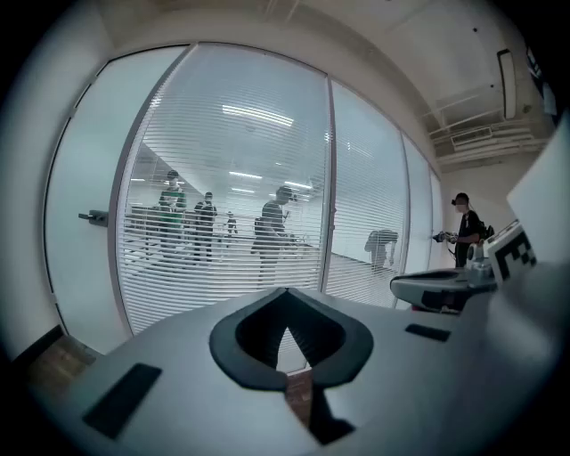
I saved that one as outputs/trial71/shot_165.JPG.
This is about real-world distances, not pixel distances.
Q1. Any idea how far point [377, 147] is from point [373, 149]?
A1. 3.2 inches

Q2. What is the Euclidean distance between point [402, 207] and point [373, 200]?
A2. 18.3 inches

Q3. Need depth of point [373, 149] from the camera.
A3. 33.3 inches

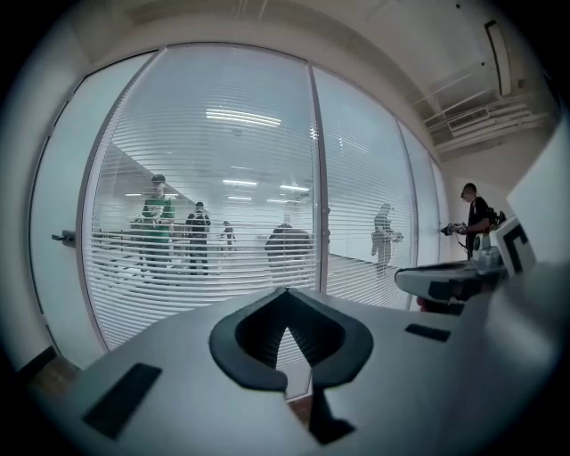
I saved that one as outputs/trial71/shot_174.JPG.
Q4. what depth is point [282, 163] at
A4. 20.0 inches

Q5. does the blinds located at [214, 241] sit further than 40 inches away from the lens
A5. No

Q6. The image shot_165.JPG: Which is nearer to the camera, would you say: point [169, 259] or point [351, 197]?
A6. Point [169, 259]

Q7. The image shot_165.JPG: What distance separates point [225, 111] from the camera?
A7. 19.7 inches

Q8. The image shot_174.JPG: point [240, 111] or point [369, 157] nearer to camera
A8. Point [240, 111]

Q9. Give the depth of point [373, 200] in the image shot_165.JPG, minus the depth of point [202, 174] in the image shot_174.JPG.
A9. 16.7 inches

